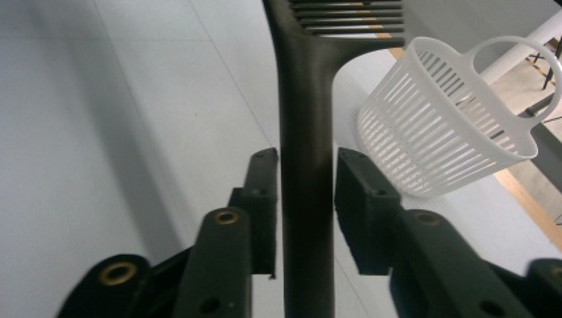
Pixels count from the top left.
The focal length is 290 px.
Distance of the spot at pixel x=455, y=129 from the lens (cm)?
About 21.8 centimetres from the camera.

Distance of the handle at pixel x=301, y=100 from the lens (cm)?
About 8.5 centimetres from the camera.

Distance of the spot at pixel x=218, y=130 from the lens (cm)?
About 23.5 centimetres from the camera.

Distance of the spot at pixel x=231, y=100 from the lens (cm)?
About 26.0 centimetres from the camera.

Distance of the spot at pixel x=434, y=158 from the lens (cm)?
About 24.1 centimetres from the camera.

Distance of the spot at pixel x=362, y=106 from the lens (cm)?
About 31.4 centimetres from the camera.

